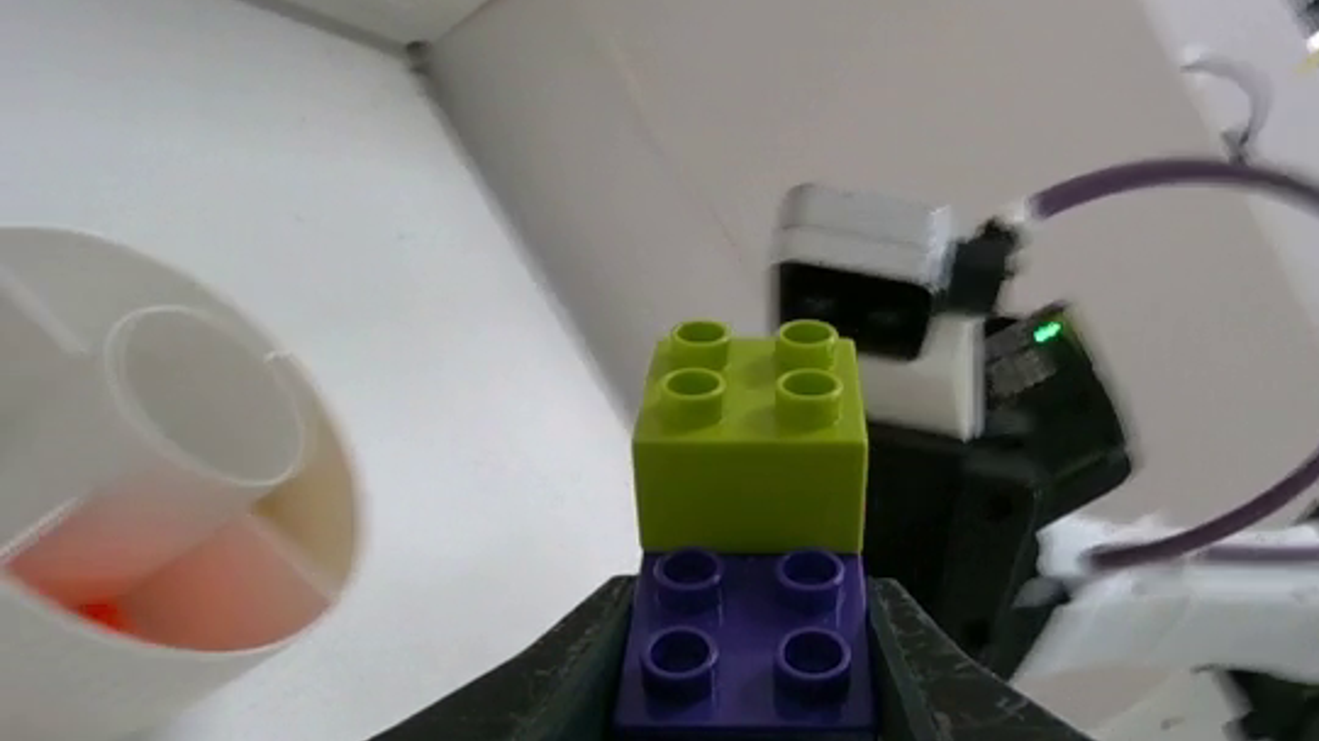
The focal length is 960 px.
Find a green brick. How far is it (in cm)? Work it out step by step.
Position in the image: (749, 435)
Edges: (635, 437), (864, 437)
Span in the image = 864 - 635 = 229 px
Physical span: about 3.1 cm
Distance from the camera = focal length * physical span / span in the image = 960 * 3.1 / 229 = 13.0 cm
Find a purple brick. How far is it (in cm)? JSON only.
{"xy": [744, 661], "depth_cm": 11.9}
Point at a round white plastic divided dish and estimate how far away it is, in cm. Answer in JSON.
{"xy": [176, 476], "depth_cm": 26.3}
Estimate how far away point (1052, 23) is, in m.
0.767
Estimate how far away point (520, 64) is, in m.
0.861
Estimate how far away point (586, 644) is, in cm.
11.1
